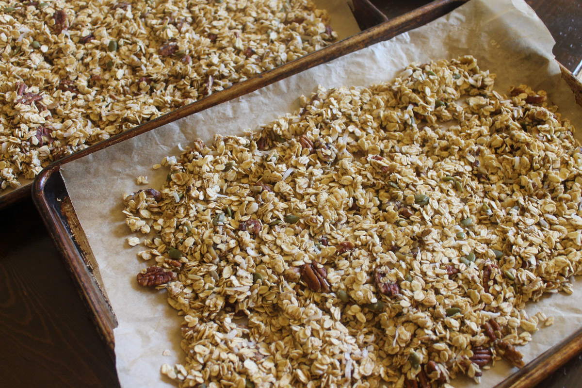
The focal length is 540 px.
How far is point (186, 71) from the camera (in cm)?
50.6
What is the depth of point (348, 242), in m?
0.41
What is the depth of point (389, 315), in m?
0.38
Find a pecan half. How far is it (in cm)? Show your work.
Position in the image: (154, 277)
Edges: (137, 279), (175, 274)
Apparent span = sqrt((175 - 137)^2 + (279 - 274)^2) = 38 px
Actual span ≈ 2.8 cm
Depth = focal length * actual span / apparent span = 540 * 2.8 / 38 = 39.8 cm
